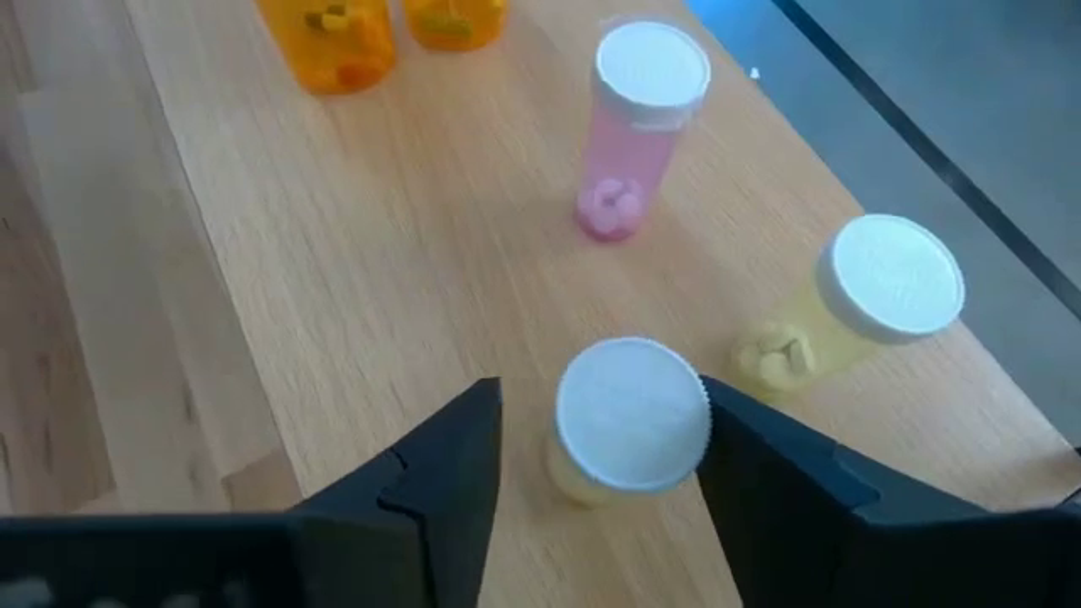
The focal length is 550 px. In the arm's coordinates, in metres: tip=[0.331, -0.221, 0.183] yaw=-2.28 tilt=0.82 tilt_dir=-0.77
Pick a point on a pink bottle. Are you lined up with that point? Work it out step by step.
Pink bottle: at (627, 125)
Going straight down, the gripper lands at: (605, 400)
Gap right in the picture ~ 0.005 m
Gap up in the picture ~ 0.060 m
Picture right, in the arm's axes = (cos(yaw), sin(yaw)) = (cos(-2.28), sin(-2.28)) = (-0.651, -0.759)
Picture up, in the arm's axes = (-sin(yaw), cos(yaw)) = (0.759, -0.651)
Move = gap right * picture right + gap up * picture up = 0.005 * (-0.651, -0.759) + 0.060 * (0.759, -0.651) = (0.042, -0.043) m
Target = tip + move = (0.331, -0.221) + (0.042, -0.043) = (0.373, -0.264) m
Length of the move = sqrt(0.042**2 + (-0.043)**2) = 0.060 m
Lined up (within 0.02 m)? 0.060 >= 0.02, so no
